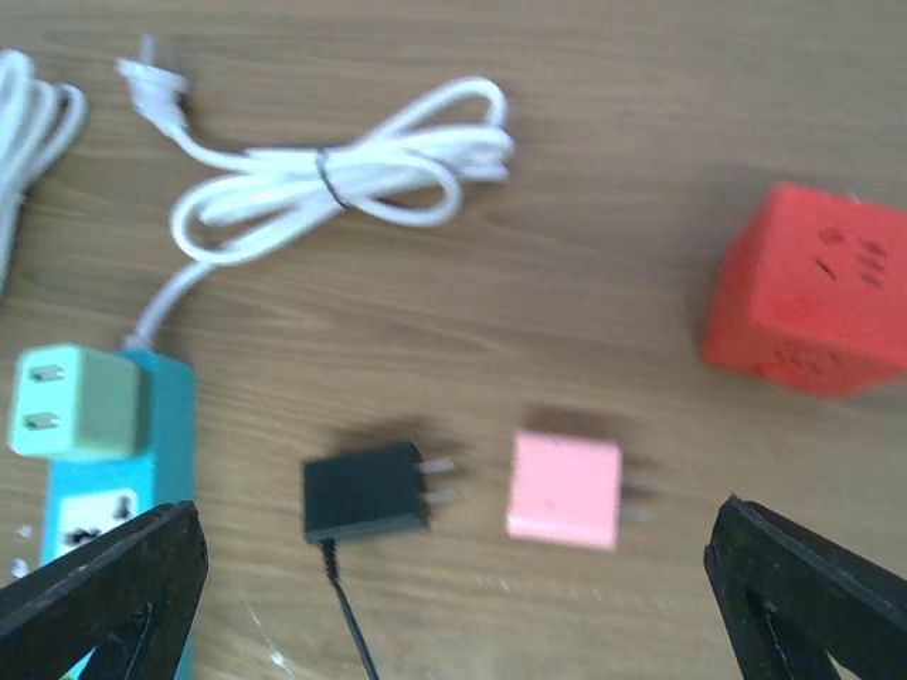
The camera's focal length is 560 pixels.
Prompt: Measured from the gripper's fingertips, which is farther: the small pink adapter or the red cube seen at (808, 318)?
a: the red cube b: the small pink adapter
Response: a

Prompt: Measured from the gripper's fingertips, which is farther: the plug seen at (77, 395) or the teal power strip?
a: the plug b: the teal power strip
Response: b

